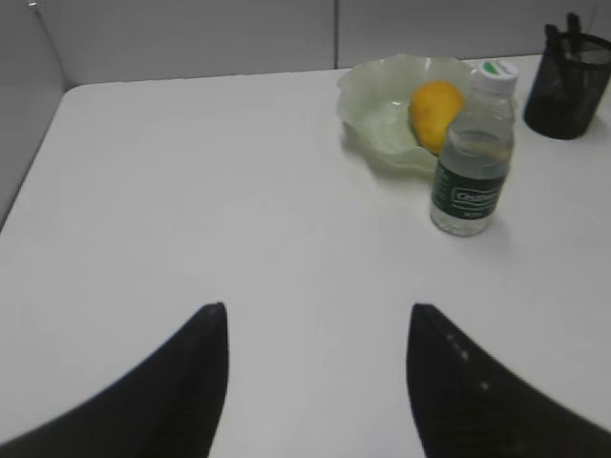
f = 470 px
gripper has to go right for the bottle near [470, 162]? Format: JSON Answer: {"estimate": true}
If we only count the gripper's forward direction, how far is the bottle near [470, 162] from the fingertips? I need it in m. No need to be exact. Format: JSON Answer: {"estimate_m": 0.30}
